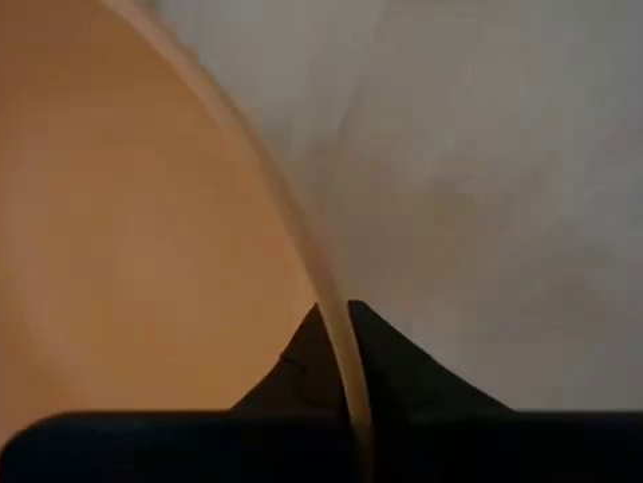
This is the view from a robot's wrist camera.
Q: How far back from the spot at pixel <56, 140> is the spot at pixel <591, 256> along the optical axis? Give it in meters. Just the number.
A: 0.038
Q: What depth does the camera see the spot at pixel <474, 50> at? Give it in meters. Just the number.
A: 0.176
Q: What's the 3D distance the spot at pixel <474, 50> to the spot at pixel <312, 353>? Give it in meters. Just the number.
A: 0.153
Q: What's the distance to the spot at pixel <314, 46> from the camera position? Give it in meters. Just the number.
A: 0.196
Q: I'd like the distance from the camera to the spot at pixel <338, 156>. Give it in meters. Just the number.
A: 0.198
